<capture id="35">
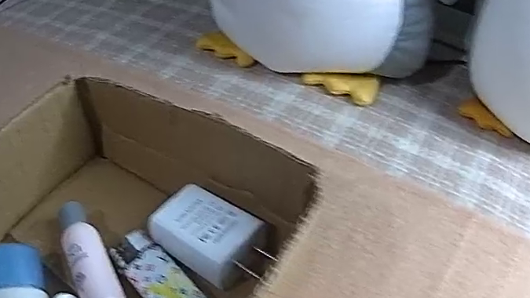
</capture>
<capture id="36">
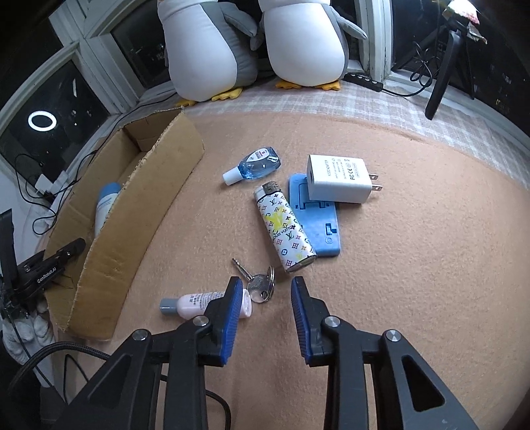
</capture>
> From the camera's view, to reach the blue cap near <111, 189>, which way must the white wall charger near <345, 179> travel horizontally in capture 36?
Left.
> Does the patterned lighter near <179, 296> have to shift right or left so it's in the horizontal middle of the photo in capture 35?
Right.
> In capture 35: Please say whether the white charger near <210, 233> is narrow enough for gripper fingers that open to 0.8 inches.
No.
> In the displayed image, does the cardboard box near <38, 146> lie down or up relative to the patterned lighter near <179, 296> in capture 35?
Up.
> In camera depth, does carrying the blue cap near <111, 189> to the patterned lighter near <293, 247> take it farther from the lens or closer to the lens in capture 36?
Closer.
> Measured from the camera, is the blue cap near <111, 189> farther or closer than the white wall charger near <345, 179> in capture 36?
Farther.
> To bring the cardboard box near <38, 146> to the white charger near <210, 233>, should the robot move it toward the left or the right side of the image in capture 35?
Right.
